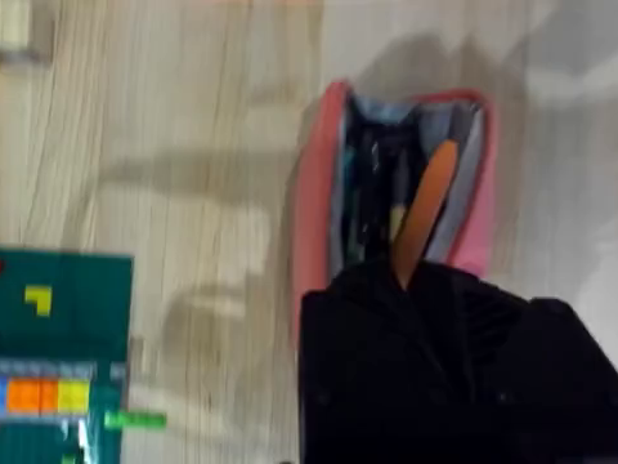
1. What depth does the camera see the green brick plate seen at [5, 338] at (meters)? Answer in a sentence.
From where the picture was taken, the green brick plate seen at [5, 338] is about 0.290 m away.
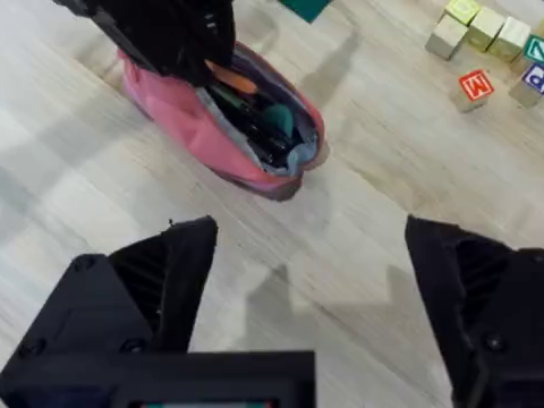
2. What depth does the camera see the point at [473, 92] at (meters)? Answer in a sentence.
From where the picture was taken, the point at [473, 92] is about 0.416 m away.
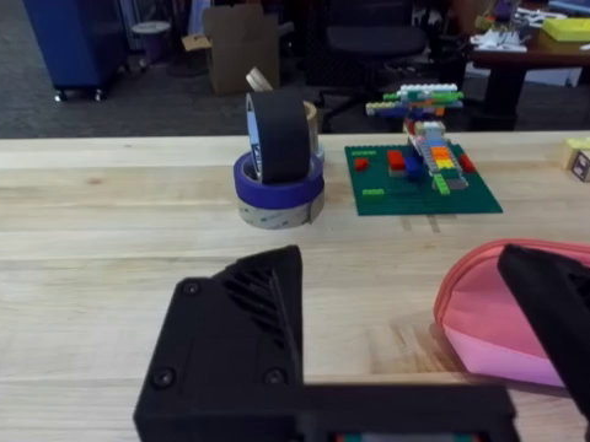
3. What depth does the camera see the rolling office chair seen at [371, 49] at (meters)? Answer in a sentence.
From where the picture was taken, the rolling office chair seen at [371, 49] is about 2.241 m away.
